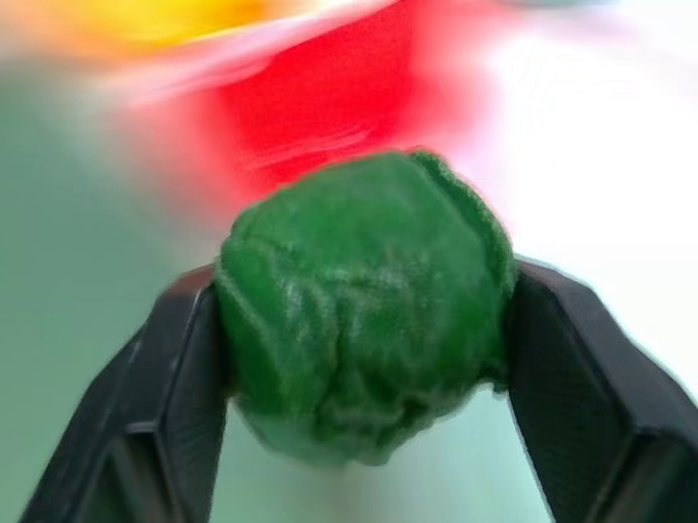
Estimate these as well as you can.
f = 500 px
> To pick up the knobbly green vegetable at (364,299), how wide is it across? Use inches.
about 2 in
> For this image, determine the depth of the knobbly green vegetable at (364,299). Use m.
about 0.07 m
